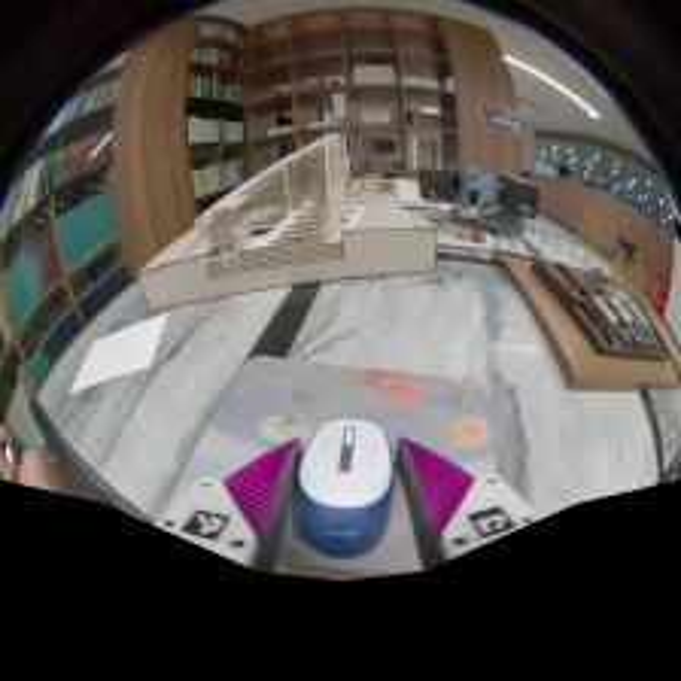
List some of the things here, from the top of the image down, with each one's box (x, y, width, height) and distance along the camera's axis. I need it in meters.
- wooden architectural model: [198, 134, 149, 143], 0.424 m
- black computer monitor: [420, 167, 39, 37], 0.594 m
- black computer monitor: [499, 176, 39, 43], 0.459 m
- floral mouse pad: [170, 356, 326, 222], 0.247 m

